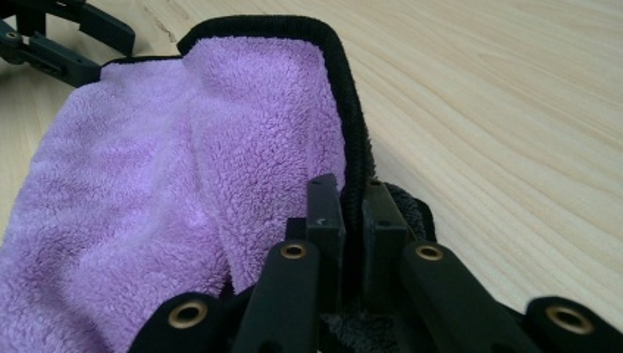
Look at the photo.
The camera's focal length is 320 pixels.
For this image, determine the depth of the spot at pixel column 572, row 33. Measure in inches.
Approximately 8.6 inches.
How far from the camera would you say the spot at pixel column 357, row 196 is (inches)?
Approximately 3.5 inches.
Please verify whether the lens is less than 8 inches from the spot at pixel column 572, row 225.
Yes.
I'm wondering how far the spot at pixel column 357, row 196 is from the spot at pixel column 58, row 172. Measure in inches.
Approximately 5.6 inches.
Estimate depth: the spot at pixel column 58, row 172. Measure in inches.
Approximately 5.8 inches.
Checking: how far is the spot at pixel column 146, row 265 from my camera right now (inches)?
Approximately 4.2 inches.
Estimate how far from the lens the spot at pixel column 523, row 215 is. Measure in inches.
Approximately 5.9 inches.
